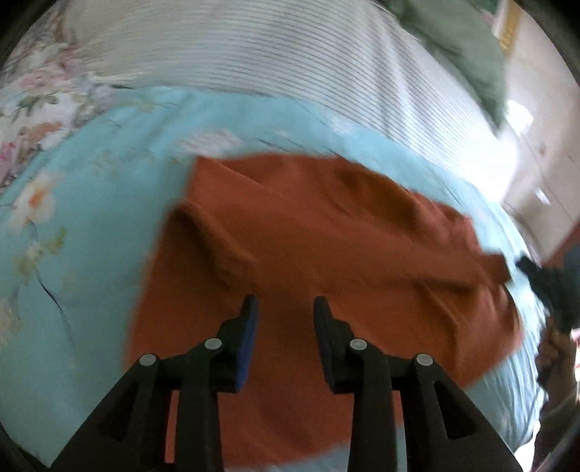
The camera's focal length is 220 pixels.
How far is the surface at x=328, y=183 away from the surface at x=441, y=358?
a) 56 millimeters
b) 238 millimeters
c) 116 millimeters
b

How far is the surface at x=418, y=345 away from the surface at x=350, y=87?
a) 1342 millimeters
b) 431 millimeters
c) 919 millimeters
d) 629 millimeters
b

How far is the surface at x=452, y=127 away from the surface at x=124, y=320?
a) 440 millimeters
b) 1151 millimeters
c) 711 millimeters
c

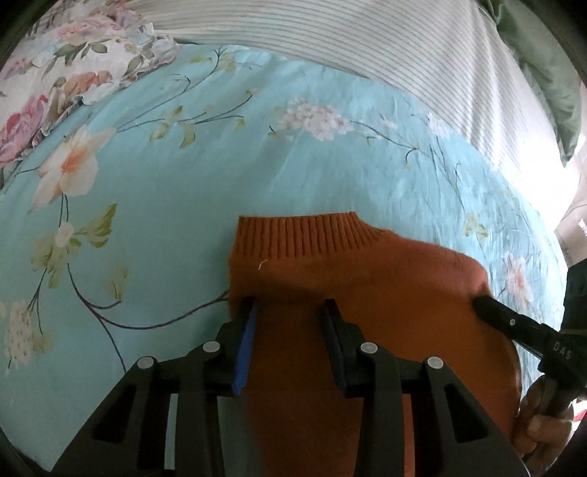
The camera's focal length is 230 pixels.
How far is the surface at x=426, y=206 away from the surface at x=353, y=178?
a) 42 millimeters
b) 89 millimeters
c) 20 millimeters
d) 9 millimeters
b

How far is the surface at x=150, y=90 away from the surface at x=223, y=417?
a) 302 millimeters
b) 144 millimeters
a

How far is the surface at x=239, y=83 away from the surface at x=154, y=227?
a) 187 millimeters
b) 123 millimeters
a

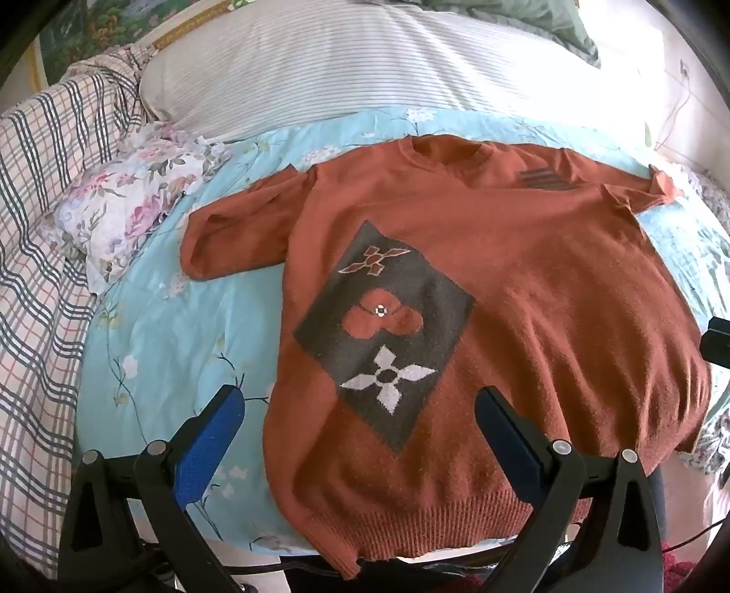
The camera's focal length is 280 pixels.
How far is the surface at x=138, y=315 away from the surface at x=490, y=173?
a) 1024 millimeters
b) 309 millimeters
c) 562 millimeters
d) 170 millimeters
c

How far is the surface at x=264, y=247 away from the surface at x=453, y=128?
a) 105 millimeters
b) 171 millimeters
c) 451 millimeters
d) 278 millimeters
c

How far is the surface at x=517, y=168 away from the surface at x=301, y=343?
a) 658 millimeters
b) 1029 millimeters
c) 421 millimeters
d) 1608 millimeters
c

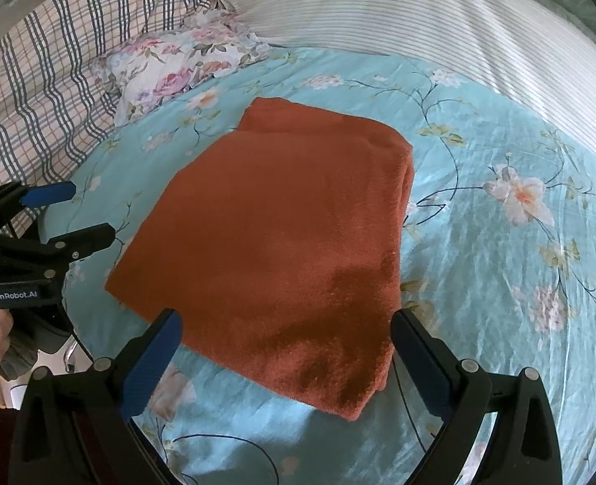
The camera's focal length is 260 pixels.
How far is the surface at x=157, y=366 away from the surface at x=489, y=190?
a) 685 millimeters
b) 1340 millimeters
c) 350 millimeters
d) 2622 millimeters
c

How far is the surface at x=303, y=422 away from the surface at x=96, y=305?
a) 228 millimeters
b) 135 millimeters
a

How far is the surface at x=316, y=359 away from the surface at x=415, y=53?
a) 205 millimeters
b) 571 millimeters
c) 406 millimeters
d) 288 millimeters
b

